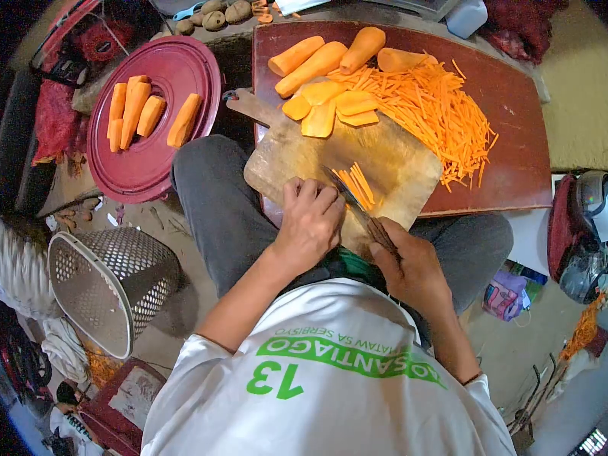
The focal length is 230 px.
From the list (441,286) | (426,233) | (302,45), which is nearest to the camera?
(441,286)

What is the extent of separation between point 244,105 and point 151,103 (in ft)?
0.86

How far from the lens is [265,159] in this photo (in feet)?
1.20

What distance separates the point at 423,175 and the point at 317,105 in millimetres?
220

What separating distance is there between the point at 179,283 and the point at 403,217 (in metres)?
0.82

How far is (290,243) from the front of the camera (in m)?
0.32

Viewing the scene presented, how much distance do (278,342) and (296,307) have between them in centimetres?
9.1

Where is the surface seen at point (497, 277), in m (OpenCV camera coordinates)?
(1.028, 0.255, 0.898)

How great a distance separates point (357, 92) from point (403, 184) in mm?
180

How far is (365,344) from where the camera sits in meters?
0.25

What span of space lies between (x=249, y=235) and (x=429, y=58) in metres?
0.50

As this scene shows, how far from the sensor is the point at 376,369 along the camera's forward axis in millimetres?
213

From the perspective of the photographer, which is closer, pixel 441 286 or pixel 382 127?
pixel 441 286

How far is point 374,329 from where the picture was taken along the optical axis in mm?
275

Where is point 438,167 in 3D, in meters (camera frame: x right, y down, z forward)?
(0.245, -0.116, 0.366)

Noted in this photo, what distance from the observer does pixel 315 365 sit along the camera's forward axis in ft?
0.67

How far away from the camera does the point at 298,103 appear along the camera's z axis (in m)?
0.34

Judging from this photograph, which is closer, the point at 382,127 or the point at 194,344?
the point at 194,344

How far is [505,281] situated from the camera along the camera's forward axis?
83.4 centimetres

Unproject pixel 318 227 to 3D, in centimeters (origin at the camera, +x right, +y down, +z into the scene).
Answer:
(1.9, -0.1, 29.5)

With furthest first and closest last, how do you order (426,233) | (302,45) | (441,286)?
(426,233) > (302,45) > (441,286)

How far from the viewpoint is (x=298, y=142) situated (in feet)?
1.20
